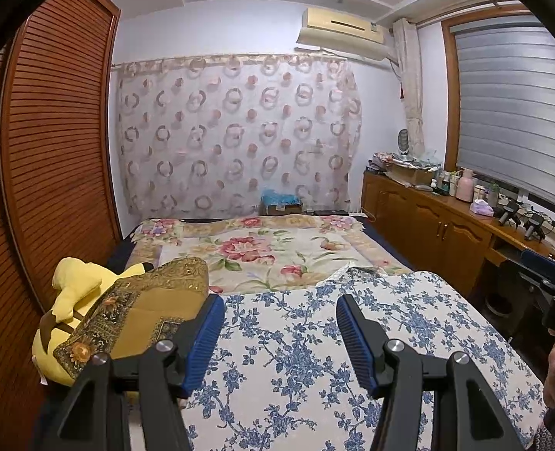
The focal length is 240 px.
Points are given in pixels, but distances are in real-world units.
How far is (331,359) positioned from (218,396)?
162 mm

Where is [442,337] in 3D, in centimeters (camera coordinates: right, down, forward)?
(28.2, 18.7, 29.7)

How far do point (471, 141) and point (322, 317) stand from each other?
77.45 inches

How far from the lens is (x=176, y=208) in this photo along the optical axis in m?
2.052

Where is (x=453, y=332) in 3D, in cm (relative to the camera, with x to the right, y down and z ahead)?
(31.4, 18.5, 30.3)

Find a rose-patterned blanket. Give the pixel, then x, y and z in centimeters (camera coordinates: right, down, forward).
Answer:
(276, 252), at (-0.5, 12.9, 114.9)

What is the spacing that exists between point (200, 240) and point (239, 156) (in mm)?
1018

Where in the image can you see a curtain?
[237, 136]

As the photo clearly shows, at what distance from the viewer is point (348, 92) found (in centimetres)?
192.6

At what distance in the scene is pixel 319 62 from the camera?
1787 mm

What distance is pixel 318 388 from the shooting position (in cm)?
24.4

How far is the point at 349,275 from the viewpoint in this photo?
36.76 inches

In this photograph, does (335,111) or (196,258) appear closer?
(196,258)

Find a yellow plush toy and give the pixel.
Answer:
(78,286)

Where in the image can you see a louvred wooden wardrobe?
(49, 167)

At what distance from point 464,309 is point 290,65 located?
215.6cm

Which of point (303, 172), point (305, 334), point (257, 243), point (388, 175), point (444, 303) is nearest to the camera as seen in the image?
point (305, 334)

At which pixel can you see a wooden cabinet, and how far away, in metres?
(426,221), 1.442 metres

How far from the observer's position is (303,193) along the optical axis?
7.250 ft

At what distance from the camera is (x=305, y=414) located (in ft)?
0.691

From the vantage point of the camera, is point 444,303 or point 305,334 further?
point 444,303

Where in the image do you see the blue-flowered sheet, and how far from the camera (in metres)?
(315,352), 0.301 metres

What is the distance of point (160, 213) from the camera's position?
203.1 centimetres
